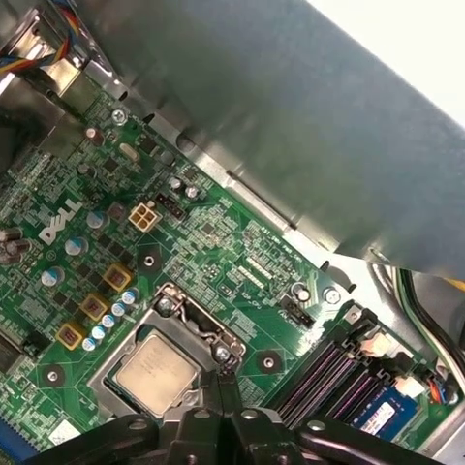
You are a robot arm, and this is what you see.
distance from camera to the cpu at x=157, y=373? 18.1 centimetres.
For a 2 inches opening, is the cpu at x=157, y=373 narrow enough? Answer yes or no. Yes.
